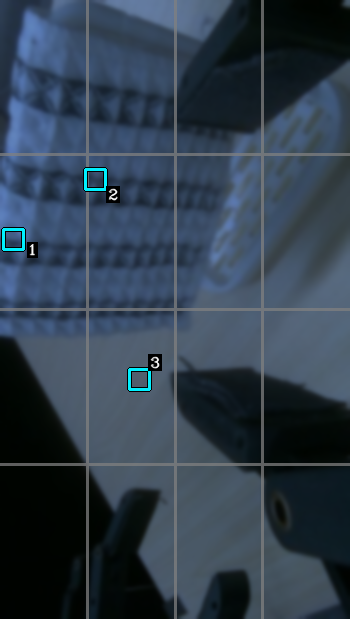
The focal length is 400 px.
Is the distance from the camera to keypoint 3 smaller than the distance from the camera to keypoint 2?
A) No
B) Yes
A
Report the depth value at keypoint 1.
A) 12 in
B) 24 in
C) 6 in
C
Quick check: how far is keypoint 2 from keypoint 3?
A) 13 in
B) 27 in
A
